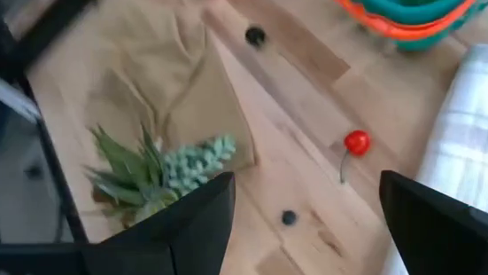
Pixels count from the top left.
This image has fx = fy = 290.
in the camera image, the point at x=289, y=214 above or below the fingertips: below
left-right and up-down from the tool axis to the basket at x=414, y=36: right by 3.5 inches; up by 1.9 inches
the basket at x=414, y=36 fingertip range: 6.6 inches
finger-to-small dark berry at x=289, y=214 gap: 7.7 inches
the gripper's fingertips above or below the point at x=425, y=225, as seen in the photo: above
